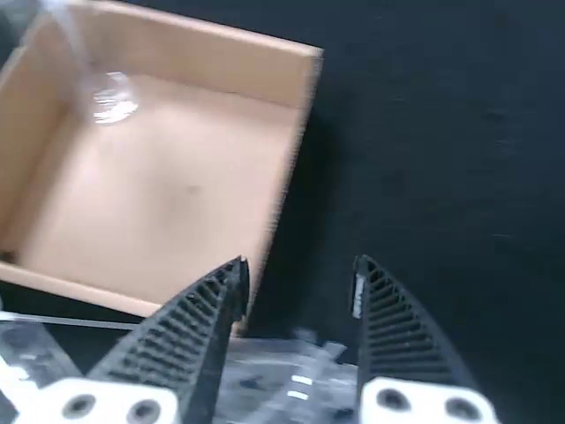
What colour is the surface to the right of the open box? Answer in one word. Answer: Black
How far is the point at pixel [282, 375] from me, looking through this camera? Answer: 20.5 cm from the camera.
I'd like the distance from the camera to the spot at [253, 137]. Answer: Estimated at 24.0 cm.
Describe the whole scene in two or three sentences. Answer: An open cardboard box with a clear, shiny item inside sits on a dark surface. Two dark, ridged gripper fingers with white bases reach in from the bottom of the view. Some crumpled clear plastic lies near the fingers, and the picture is a bit blurry.
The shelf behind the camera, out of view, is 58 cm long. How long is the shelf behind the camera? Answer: The shelf behind the camera is 58 cm long.
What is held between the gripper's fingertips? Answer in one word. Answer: Nothing
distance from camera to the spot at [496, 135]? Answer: Looks like 24.4 cm.
